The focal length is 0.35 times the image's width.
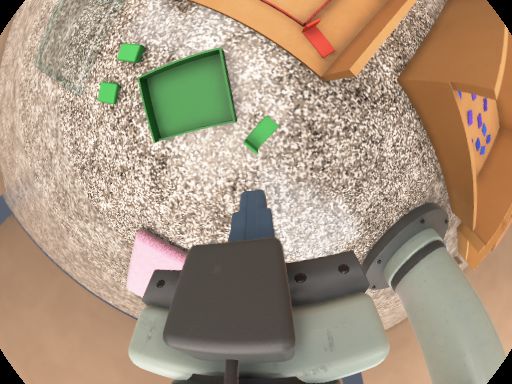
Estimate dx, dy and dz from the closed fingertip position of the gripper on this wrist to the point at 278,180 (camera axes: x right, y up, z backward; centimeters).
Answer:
(5.3, 3.7, -25.6)

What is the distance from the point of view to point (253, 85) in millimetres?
312

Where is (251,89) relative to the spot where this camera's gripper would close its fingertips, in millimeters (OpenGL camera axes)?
(-8, 212, -158)

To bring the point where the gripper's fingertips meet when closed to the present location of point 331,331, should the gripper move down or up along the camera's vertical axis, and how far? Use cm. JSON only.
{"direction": "down", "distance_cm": 3.3}

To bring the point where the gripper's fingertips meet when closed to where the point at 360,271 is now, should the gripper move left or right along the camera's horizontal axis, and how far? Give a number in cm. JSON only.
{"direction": "right", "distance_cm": 4.2}

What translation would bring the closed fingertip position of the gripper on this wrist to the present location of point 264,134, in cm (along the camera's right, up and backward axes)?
(1.8, 12.8, -19.9)

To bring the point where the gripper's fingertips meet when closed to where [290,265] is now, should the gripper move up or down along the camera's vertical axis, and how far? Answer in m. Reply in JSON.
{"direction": "down", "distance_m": 0.020}

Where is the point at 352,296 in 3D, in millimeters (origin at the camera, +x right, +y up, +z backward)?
(34, -37, -50)

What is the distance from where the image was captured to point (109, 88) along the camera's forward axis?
27.4 centimetres

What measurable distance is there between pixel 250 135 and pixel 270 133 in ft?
0.135

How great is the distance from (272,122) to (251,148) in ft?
0.233

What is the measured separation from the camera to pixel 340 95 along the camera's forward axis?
316mm

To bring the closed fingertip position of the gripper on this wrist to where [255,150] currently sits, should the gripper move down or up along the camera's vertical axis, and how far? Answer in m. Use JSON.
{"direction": "up", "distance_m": 0.090}

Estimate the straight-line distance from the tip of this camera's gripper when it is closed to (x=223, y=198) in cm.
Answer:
29.0

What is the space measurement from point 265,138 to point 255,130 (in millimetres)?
27

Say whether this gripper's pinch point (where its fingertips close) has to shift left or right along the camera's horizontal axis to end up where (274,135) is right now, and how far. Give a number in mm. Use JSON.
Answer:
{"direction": "right", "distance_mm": 40}

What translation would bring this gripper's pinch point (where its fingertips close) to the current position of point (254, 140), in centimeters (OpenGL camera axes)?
(-0.2, 11.7, -20.6)

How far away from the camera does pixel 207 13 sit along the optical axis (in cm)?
22.8

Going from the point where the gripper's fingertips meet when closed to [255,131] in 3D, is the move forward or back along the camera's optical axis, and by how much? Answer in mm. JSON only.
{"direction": "forward", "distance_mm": 196}

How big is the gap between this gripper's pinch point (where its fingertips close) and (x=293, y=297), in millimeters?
107
